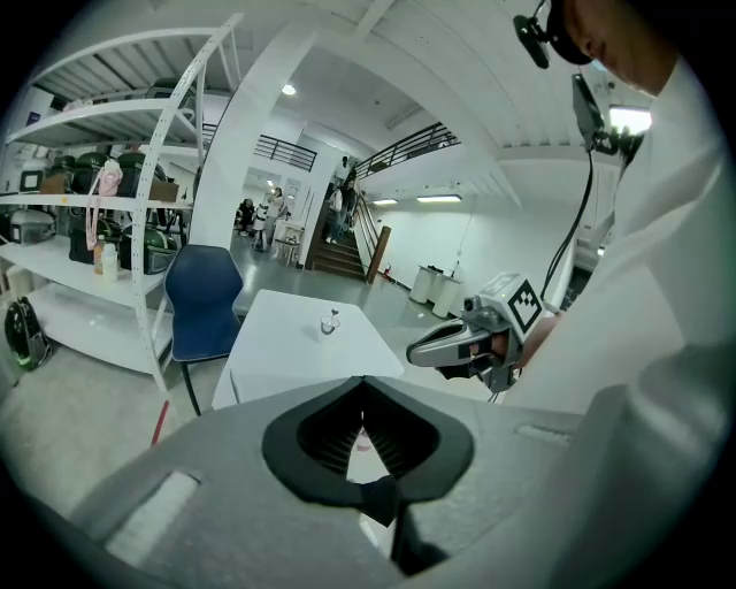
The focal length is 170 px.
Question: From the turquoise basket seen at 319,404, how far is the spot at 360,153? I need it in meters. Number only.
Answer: Not in the image.

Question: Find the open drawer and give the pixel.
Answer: No open drawer in this image.

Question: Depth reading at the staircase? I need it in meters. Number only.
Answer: 3.94

